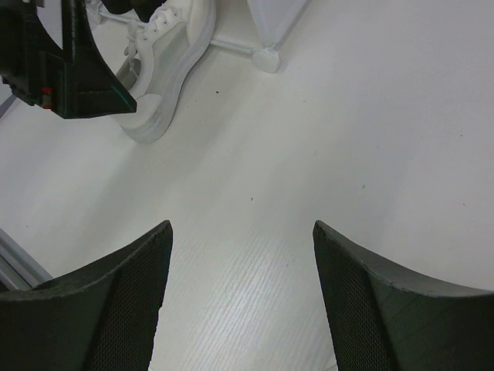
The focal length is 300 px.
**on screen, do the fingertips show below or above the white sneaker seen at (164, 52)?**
Below

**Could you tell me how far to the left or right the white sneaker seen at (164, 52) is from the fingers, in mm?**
Left 100 millimeters

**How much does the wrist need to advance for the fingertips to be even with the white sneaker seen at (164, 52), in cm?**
About 29.8 centimeters

